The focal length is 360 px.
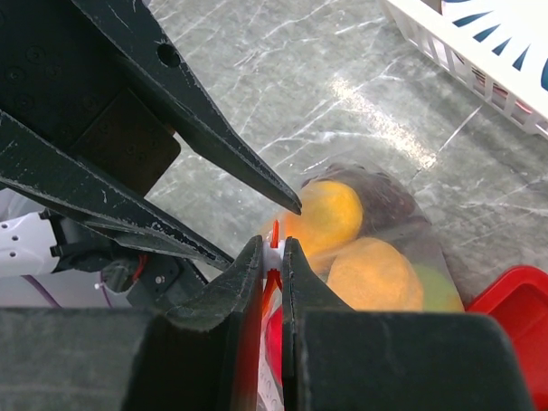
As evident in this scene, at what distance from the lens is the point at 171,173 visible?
0.551 m

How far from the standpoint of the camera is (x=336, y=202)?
0.747 ft

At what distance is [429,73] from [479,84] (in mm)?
80

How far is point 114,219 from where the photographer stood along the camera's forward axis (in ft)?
0.434

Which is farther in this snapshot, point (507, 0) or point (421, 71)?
point (421, 71)

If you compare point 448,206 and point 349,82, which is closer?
point 448,206

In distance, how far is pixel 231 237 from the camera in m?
0.500

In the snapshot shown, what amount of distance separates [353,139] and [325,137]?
36mm

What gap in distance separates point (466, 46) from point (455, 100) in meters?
0.162

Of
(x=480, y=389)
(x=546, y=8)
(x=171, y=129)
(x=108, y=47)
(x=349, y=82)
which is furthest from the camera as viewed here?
(x=349, y=82)

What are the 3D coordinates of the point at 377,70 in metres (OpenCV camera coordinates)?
(0.124, -0.162, 0.417)

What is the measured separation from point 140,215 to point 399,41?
38.9cm

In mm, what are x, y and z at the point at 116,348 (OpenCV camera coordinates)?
(-14, 13, 32)

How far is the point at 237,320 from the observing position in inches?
2.58

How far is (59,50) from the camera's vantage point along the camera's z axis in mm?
129

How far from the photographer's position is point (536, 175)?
34.4 cm

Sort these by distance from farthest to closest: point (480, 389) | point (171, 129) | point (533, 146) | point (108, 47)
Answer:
point (533, 146) > point (171, 129) > point (108, 47) > point (480, 389)

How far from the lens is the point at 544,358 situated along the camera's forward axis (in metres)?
0.334

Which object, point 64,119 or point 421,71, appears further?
point 421,71

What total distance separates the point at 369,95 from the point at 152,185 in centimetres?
31.7

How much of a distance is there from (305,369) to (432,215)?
15.57 inches

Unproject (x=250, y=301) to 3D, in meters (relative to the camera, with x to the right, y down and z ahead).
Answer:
(-0.006, 0.022, 0.084)

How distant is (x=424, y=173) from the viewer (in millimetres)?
391
